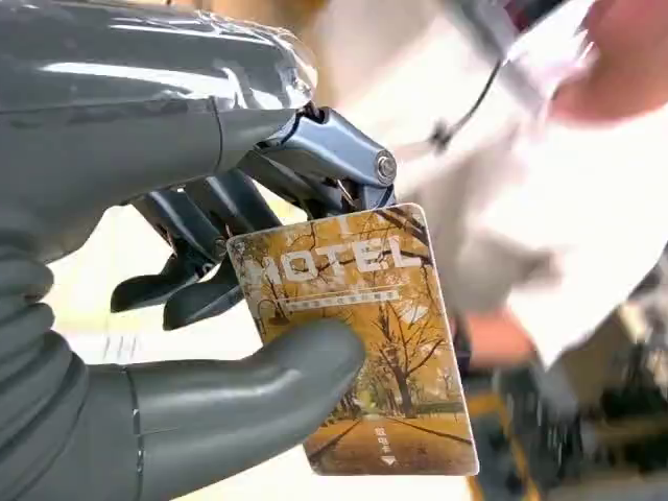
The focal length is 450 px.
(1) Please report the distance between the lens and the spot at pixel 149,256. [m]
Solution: about 0.351m
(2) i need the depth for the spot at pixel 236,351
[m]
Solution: about 0.387m
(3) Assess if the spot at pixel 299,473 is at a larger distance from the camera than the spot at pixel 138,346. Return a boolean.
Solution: true
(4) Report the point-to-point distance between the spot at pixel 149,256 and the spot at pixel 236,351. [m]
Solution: about 0.106m
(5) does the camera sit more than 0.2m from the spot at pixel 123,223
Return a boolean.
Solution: true
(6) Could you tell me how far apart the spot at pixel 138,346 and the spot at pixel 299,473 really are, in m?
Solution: about 0.169m
